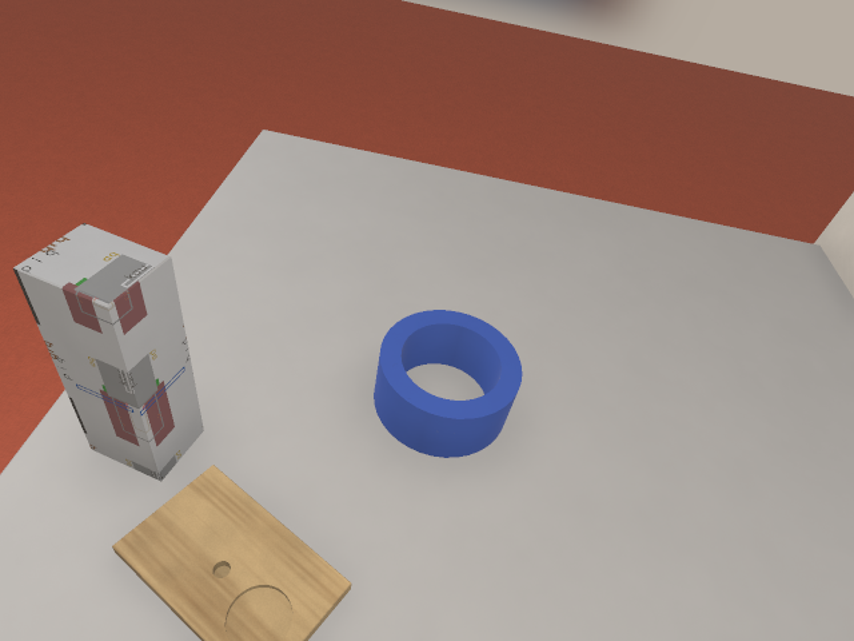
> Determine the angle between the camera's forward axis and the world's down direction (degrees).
47°
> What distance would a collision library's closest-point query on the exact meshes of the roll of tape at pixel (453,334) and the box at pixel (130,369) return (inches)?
4.9 inches
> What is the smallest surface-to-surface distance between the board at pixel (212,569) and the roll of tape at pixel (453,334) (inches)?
4.0 inches
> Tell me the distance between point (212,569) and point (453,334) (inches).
9.3 inches
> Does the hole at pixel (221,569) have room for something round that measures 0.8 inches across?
no
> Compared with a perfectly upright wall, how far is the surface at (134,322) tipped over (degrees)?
0°
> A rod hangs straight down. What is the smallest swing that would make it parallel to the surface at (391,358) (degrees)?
90°
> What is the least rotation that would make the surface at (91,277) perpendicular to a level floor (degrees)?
90°
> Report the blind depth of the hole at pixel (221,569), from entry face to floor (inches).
0.3 inches
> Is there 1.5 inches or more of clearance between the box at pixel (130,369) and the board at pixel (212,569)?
no
